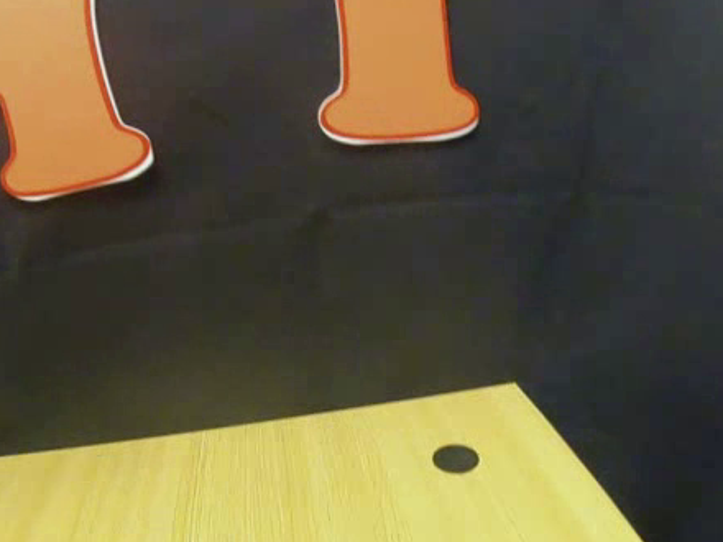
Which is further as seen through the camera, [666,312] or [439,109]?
[666,312]

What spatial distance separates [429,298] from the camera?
62.1cm

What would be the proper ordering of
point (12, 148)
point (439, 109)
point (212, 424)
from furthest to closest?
point (212, 424), point (439, 109), point (12, 148)

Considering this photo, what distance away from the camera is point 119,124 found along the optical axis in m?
0.444

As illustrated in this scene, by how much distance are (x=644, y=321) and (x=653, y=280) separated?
2.54 inches

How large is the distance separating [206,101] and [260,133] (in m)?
0.063

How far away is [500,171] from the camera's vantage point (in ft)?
1.837

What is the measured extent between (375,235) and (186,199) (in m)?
0.198

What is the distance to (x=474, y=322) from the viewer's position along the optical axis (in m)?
0.652

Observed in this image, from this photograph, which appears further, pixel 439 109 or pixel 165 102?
pixel 439 109

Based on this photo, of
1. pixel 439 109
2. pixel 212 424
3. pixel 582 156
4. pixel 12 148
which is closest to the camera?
pixel 12 148

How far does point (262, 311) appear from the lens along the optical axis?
579mm

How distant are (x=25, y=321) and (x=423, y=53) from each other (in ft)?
1.737

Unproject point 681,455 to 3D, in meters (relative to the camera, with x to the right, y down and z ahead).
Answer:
(0.482, 0.261, 0.628)

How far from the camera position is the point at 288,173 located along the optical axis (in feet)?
1.679

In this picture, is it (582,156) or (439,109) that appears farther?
(582,156)

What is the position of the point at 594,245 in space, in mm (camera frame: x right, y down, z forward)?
(291, -52, 624)

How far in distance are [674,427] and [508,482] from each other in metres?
0.306

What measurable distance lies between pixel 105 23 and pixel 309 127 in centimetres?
22.7

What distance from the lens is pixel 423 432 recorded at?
0.629 metres

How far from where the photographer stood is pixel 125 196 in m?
0.478

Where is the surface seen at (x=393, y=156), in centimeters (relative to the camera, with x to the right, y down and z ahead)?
(3.5, -13.3, 52.7)

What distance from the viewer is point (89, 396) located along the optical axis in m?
0.578
